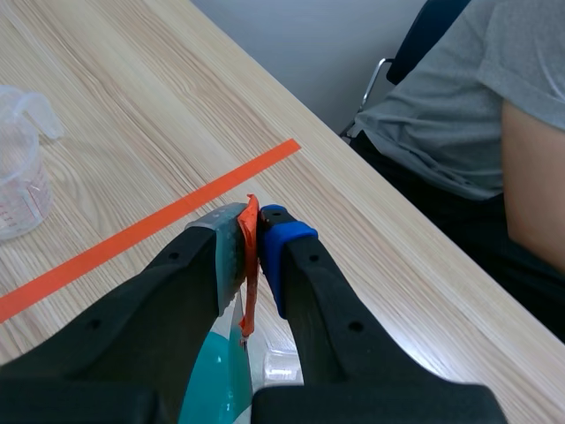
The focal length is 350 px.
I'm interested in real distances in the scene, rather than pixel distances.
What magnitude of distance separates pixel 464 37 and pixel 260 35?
18.61 inches

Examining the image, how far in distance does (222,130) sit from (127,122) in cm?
11.2

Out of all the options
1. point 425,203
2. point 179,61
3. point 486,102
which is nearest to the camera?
point 179,61

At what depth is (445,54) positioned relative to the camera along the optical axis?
60.9 centimetres

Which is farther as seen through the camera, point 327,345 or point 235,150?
point 235,150

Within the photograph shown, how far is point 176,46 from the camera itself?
0.500 meters

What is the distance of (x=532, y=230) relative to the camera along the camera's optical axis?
1.542 ft

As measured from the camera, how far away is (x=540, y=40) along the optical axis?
16.25 inches

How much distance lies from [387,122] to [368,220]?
0.339 m

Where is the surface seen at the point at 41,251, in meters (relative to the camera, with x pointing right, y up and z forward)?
(-0.224, -0.037, 0.310)

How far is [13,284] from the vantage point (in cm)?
29.1

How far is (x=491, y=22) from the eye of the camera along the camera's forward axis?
1.601 feet

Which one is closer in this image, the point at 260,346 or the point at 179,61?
the point at 260,346

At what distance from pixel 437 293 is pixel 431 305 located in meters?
0.018

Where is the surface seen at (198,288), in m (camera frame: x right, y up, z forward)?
(-0.024, -0.021, 0.091)

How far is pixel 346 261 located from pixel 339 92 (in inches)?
28.23

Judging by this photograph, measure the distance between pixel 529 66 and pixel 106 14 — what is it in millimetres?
580

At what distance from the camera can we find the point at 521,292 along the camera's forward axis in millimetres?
614

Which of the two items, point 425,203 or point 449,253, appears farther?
point 425,203

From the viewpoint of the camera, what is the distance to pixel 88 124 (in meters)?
0.394

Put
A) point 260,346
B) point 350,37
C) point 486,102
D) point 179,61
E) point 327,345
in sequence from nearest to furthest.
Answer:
point 327,345, point 260,346, point 179,61, point 486,102, point 350,37

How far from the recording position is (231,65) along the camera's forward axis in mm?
507

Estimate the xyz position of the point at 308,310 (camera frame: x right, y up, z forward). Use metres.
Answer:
(0.005, -0.023, 0.080)
